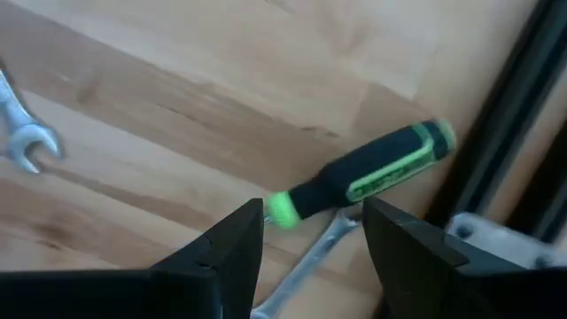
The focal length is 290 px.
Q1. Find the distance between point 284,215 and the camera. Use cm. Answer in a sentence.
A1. It's 17.0 centimeters away.

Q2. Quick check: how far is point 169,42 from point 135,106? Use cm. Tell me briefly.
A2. Just about 4.4 centimeters.

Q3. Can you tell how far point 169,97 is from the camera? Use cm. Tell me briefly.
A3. About 17.3 centimeters.

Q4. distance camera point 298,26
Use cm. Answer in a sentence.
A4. It's 17.0 centimeters away.

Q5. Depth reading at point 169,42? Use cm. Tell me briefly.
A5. Depth: 16.8 centimeters.

